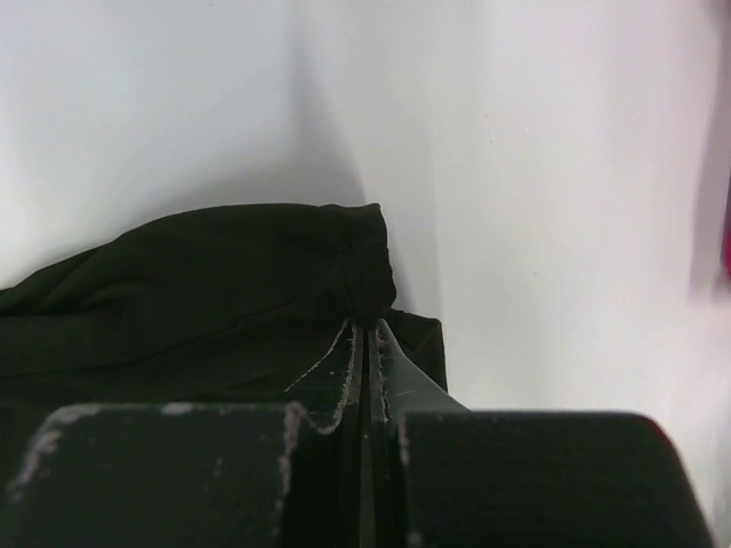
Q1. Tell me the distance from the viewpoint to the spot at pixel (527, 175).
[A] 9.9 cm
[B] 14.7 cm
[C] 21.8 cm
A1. C

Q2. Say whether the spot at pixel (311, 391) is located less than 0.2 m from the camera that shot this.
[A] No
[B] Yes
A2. B

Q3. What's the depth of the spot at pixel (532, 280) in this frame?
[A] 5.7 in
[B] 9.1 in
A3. B

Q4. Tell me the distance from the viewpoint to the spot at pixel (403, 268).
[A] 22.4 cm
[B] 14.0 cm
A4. A

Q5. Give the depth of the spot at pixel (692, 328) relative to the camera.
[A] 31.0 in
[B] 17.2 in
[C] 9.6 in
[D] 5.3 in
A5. C

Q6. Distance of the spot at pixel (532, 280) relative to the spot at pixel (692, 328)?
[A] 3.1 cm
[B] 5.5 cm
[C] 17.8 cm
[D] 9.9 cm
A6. D

